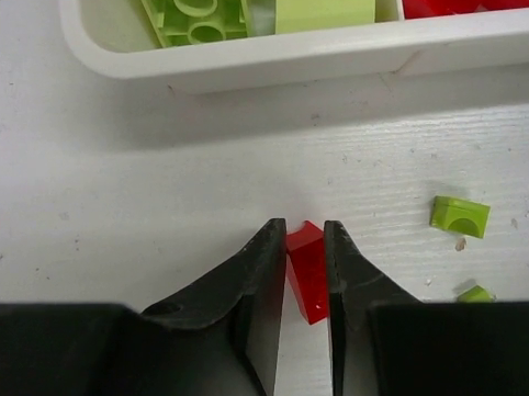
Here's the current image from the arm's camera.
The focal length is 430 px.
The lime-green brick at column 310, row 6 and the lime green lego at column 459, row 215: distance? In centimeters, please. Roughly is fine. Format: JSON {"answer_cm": 9}
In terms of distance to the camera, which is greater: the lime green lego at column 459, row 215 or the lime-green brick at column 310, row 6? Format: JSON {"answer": "lime green lego"}
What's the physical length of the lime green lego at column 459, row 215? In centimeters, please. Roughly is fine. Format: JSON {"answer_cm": 2}
